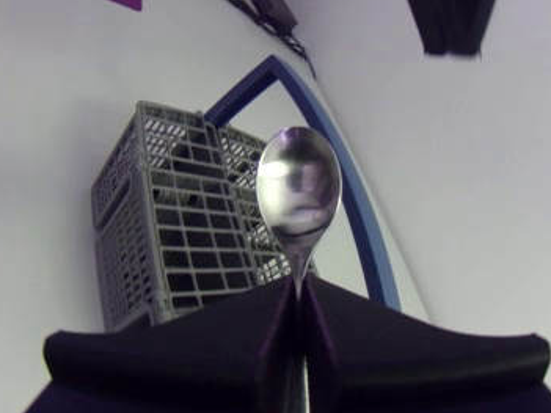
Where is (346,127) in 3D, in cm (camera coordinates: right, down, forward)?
(18.2, -20.3, 89.6)

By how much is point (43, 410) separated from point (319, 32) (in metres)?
1.122

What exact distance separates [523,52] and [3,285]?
914 millimetres

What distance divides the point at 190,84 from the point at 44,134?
0.279m

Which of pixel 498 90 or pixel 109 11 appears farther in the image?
pixel 498 90

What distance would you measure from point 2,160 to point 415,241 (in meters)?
0.748

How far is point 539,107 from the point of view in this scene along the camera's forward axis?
0.557 metres

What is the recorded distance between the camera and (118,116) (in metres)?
0.392

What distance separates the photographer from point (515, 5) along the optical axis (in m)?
0.581

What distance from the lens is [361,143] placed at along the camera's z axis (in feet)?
2.822

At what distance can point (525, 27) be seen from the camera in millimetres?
571

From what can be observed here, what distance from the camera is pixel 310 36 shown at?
101.7cm

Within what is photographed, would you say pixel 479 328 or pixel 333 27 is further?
pixel 333 27

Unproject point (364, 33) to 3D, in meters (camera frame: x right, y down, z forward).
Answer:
(0.240, -0.474, 0.876)

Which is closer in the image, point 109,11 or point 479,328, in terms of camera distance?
point 109,11

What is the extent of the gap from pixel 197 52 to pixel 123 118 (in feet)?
0.881

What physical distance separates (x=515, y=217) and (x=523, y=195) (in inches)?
1.84

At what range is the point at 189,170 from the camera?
263mm

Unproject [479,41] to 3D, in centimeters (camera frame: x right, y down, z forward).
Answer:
(6.5, -5.3, 9.2)

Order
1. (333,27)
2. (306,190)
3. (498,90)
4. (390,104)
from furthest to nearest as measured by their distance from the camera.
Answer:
(333,27)
(390,104)
(498,90)
(306,190)

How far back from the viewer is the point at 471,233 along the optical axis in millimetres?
652

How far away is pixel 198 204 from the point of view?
0.250 metres

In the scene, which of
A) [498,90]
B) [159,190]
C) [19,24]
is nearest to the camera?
[159,190]
